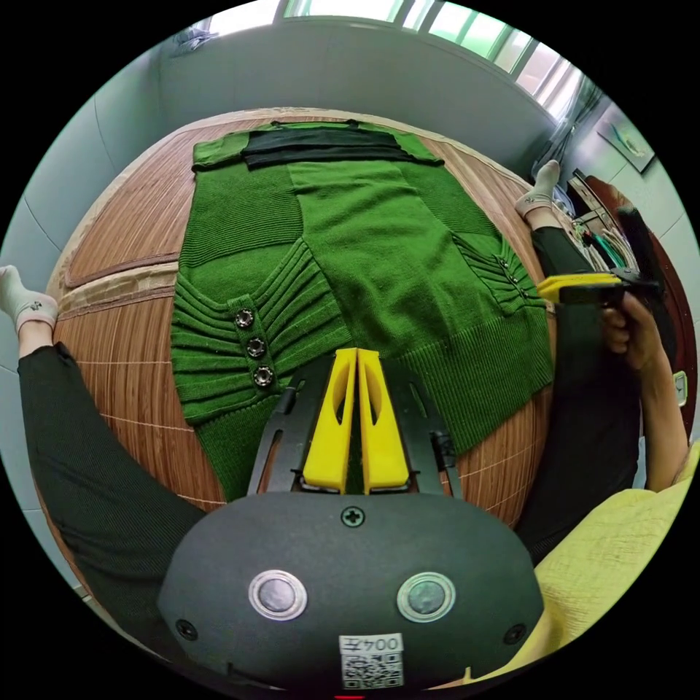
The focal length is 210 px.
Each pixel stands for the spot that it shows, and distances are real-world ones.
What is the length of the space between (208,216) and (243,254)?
115 millimetres

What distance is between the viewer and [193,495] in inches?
5.29

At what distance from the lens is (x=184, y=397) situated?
13.7cm

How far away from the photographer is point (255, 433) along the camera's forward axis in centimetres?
15.3

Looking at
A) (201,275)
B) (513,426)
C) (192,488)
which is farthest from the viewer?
(513,426)

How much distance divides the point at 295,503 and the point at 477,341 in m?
0.24

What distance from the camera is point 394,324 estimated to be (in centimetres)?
19.3

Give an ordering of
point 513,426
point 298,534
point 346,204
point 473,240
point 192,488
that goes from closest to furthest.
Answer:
point 298,534, point 192,488, point 513,426, point 346,204, point 473,240

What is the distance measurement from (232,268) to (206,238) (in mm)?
77

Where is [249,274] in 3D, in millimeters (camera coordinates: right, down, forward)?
(-106, -83, 186)

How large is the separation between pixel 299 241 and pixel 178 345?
0.17m

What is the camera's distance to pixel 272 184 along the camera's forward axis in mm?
237

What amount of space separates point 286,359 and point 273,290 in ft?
0.22

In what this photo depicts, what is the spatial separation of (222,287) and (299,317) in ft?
0.29

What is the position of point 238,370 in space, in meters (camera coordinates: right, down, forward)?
(-0.099, 0.013, 0.162)

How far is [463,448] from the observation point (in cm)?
18.3

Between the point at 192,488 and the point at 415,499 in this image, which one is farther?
the point at 192,488

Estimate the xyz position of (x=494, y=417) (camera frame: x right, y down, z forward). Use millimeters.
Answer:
(166, 73, 200)

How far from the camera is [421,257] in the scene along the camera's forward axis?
0.764ft

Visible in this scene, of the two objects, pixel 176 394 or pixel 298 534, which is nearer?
pixel 298 534

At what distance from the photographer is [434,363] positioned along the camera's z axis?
194mm

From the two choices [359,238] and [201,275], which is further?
[359,238]

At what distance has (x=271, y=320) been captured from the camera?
17.6cm
